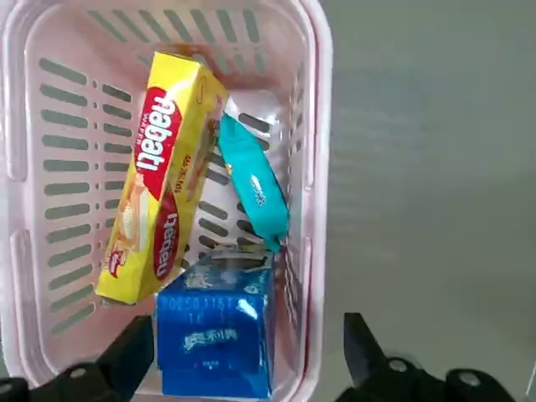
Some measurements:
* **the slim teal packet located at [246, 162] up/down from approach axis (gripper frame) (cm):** up by 7.4
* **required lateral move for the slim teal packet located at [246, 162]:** left
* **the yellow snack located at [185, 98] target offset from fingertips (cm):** left by 5.5, then up by 12.2, then forward by 10.2
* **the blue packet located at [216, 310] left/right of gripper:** left
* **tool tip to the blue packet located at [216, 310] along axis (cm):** 1.3
